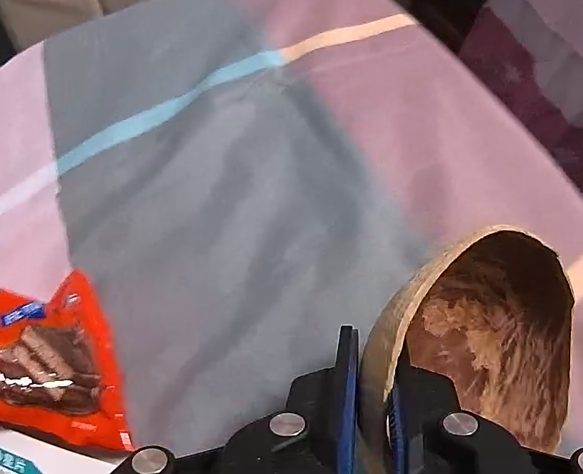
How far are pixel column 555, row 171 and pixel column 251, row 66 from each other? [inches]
7.5 inches
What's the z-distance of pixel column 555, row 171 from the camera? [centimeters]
20.9 centimeters
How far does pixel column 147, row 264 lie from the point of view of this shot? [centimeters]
19.7 centimeters
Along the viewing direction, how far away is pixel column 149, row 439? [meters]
0.159 meters
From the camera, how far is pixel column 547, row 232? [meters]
0.190 meters
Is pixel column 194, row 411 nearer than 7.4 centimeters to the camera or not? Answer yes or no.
no
